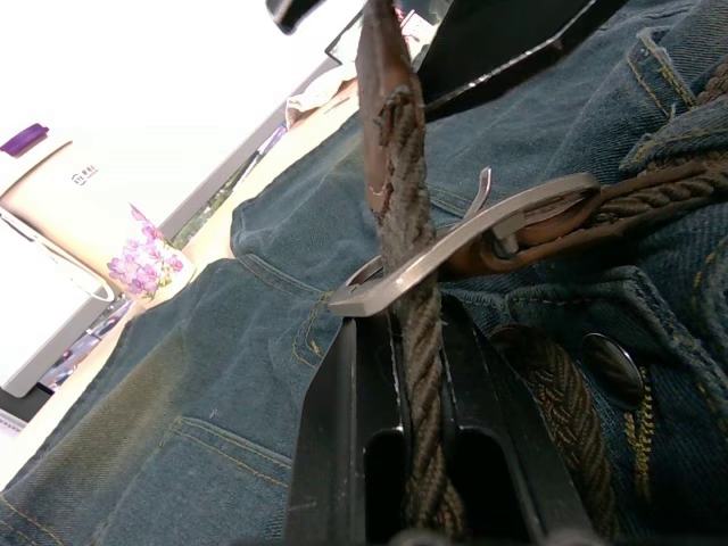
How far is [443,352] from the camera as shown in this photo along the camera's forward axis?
6.7 cm

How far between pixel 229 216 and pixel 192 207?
28.8cm

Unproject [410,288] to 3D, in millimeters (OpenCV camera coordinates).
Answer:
(7, 2, 64)

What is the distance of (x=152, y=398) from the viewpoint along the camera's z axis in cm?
26.5

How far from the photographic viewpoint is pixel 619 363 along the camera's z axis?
84 millimetres

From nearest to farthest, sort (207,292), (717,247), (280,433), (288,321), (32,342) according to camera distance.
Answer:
(717,247) < (280,433) < (288,321) < (207,292) < (32,342)

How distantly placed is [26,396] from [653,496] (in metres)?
0.733

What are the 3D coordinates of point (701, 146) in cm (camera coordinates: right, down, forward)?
(6.5, -2.4, 8.4)

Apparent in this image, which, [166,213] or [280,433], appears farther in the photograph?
[166,213]

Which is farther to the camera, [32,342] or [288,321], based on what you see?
[32,342]

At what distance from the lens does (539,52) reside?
0.073 meters

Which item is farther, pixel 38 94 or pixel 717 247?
pixel 38 94

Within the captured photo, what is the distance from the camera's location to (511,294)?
11.2 cm

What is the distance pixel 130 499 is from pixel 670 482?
0.222 meters

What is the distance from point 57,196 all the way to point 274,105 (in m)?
0.594

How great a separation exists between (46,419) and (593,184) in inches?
19.60

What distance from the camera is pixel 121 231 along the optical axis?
402mm

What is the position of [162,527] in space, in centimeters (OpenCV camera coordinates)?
(-8.3, 10.5, 18.1)

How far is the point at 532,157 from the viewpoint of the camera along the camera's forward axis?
0.206 m

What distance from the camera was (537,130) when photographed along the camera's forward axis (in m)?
0.221

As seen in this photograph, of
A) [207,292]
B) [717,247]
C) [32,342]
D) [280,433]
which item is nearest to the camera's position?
[717,247]

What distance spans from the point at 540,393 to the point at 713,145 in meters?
0.057

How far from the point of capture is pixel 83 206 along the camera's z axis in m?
0.386
